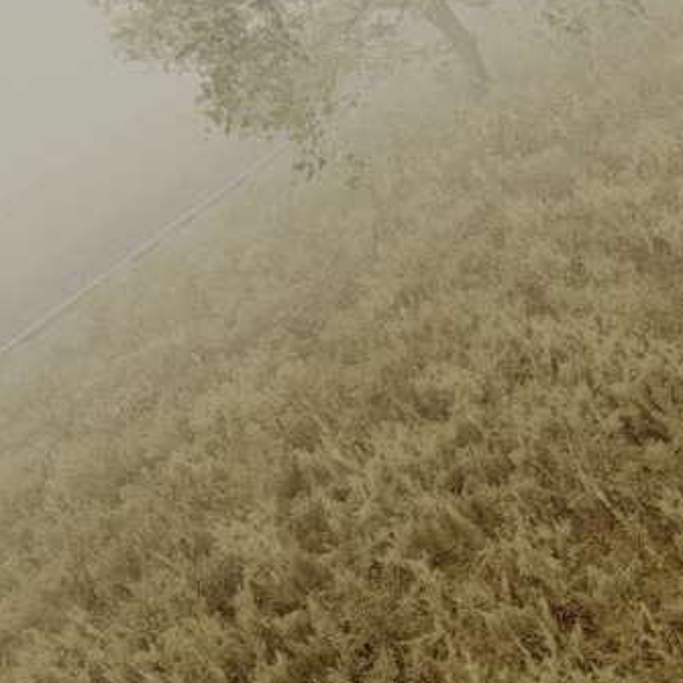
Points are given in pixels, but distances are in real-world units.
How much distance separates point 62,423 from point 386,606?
612 centimetres

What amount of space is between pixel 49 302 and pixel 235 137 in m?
8.52

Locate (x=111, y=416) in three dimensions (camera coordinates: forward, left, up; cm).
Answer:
(730, 248, -75)

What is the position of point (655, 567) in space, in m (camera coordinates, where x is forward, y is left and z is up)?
(3.66, -1.67, -1.16)

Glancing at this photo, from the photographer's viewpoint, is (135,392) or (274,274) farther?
(274,274)

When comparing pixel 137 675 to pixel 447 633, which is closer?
pixel 447 633

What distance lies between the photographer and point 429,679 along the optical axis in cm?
383

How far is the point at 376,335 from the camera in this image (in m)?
6.33

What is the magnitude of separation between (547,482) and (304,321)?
387 cm

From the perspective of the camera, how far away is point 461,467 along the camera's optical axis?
4677mm

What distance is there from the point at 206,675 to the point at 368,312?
3145mm

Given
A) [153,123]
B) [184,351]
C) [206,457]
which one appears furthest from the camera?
[153,123]

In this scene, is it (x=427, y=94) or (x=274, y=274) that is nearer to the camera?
(x=274, y=274)

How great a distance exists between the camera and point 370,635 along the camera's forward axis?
4.02 meters

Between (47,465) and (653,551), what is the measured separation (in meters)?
6.24

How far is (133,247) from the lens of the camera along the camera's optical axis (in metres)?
14.4

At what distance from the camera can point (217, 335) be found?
827cm

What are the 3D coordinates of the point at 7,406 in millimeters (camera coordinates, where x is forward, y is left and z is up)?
(9305, 4583, -814)

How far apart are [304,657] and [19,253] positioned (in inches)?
929

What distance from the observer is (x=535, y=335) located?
517 centimetres

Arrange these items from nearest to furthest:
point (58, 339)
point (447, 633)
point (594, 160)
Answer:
1. point (447, 633)
2. point (594, 160)
3. point (58, 339)

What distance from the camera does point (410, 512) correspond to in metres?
4.41

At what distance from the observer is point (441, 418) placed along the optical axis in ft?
16.2
